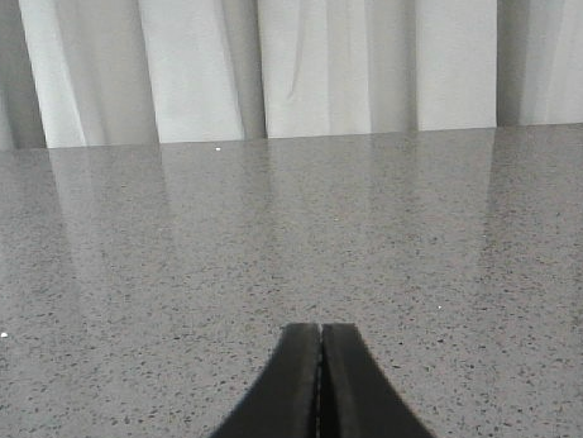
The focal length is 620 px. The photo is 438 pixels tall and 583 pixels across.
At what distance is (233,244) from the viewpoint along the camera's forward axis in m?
0.470

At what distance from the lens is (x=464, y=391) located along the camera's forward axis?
0.298 meters

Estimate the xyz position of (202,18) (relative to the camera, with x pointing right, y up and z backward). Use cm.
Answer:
(-9.8, 22.3, -70.2)

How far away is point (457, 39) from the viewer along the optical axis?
2.300 feet

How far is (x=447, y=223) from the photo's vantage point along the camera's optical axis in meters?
0.485

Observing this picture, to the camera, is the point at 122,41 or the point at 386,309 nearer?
the point at 386,309

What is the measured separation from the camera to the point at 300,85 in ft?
2.364

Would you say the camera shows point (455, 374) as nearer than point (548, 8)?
Yes

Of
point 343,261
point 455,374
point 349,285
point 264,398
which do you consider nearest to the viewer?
point 264,398

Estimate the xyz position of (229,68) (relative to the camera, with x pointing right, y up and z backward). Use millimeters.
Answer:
(-71, 173, -722)

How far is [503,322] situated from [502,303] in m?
0.021

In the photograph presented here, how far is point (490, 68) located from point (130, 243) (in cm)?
46.4

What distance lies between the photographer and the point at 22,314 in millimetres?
391

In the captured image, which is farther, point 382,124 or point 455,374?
point 382,124

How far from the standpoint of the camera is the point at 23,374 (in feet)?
1.098

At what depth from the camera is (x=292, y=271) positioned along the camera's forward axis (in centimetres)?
42.5

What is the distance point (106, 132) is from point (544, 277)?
0.570 meters

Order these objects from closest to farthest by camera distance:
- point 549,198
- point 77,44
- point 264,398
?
1. point 264,398
2. point 549,198
3. point 77,44

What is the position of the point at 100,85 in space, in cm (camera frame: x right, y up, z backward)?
(-23.0, 16.1, -76.5)

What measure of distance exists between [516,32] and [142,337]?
0.574 metres

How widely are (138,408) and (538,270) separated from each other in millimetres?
264

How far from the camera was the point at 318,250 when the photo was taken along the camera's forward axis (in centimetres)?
45.4

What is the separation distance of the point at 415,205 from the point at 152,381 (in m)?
0.282
